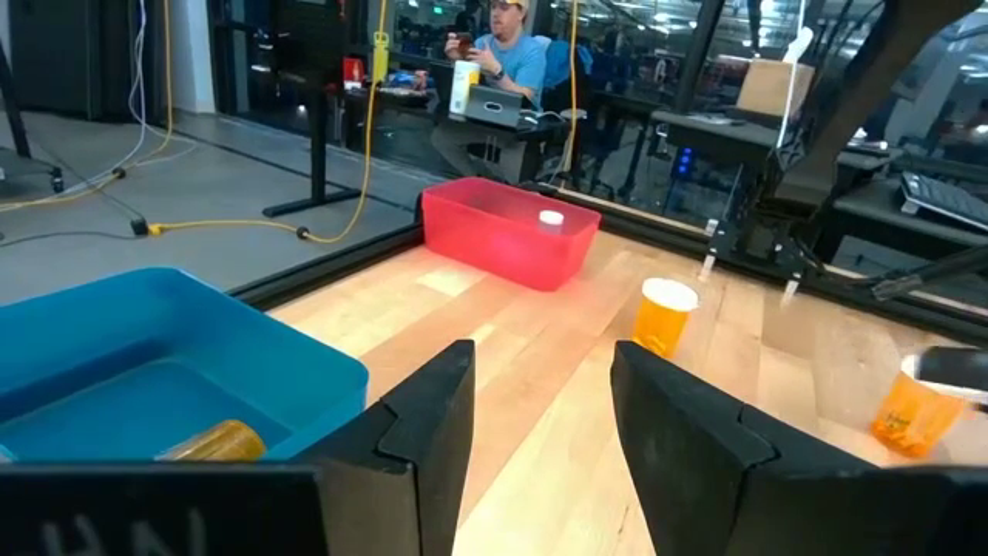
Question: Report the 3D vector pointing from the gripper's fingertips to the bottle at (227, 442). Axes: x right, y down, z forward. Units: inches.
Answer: (-5.4, 2.2, 4.8)

